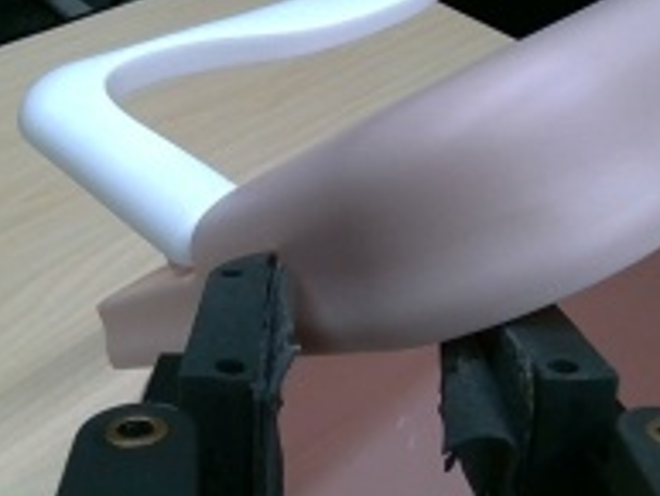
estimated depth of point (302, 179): 9.8cm
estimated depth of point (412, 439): 34.7cm
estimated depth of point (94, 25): 59.6cm
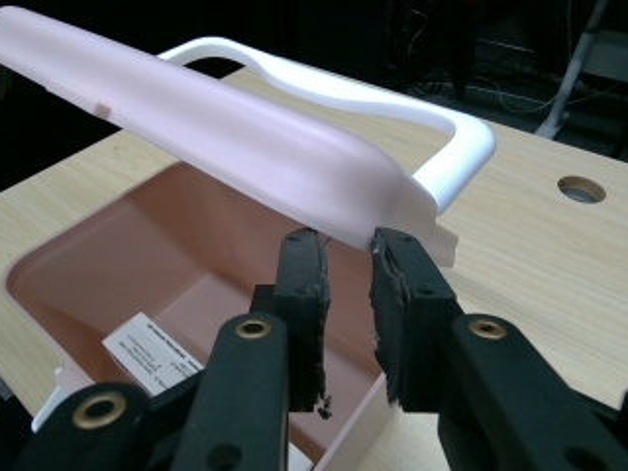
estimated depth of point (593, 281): 39.3cm
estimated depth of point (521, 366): 6.1cm
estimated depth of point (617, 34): 142.8cm
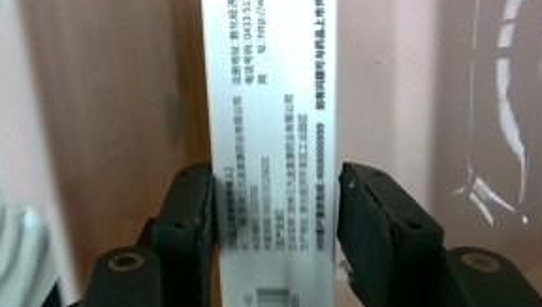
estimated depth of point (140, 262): 6.7cm
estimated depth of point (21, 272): 25.5cm
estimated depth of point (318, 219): 7.9cm
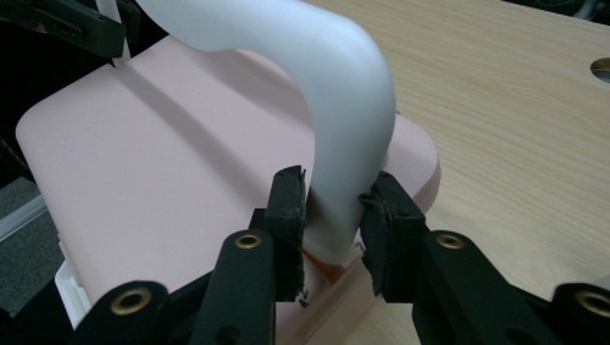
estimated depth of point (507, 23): 42.0cm
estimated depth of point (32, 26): 17.5cm
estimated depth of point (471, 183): 28.9cm
